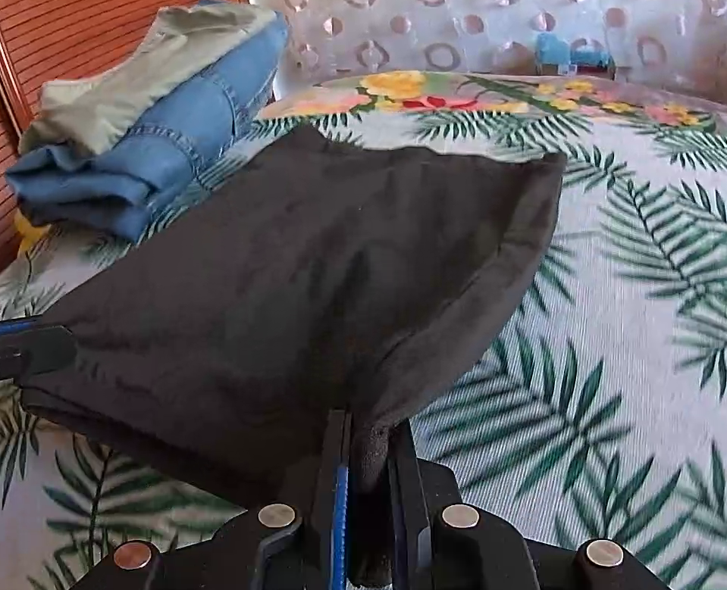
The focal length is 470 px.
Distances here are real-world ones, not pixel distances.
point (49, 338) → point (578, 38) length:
2.03m
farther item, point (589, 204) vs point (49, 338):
point (589, 204)
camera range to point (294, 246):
0.23m
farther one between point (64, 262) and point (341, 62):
point (341, 62)
